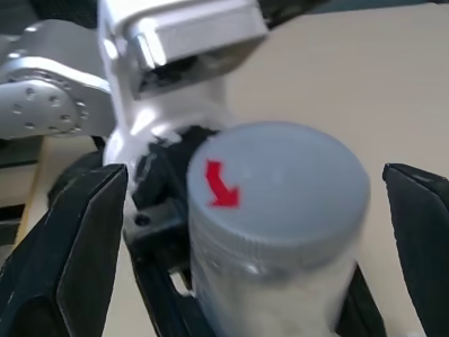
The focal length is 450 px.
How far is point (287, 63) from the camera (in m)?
0.598
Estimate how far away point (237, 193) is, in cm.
12.1
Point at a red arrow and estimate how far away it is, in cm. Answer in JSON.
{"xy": [225, 196], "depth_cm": 12.0}
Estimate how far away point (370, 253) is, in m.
0.328
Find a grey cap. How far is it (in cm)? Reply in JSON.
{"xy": [278, 191], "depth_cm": 12.0}
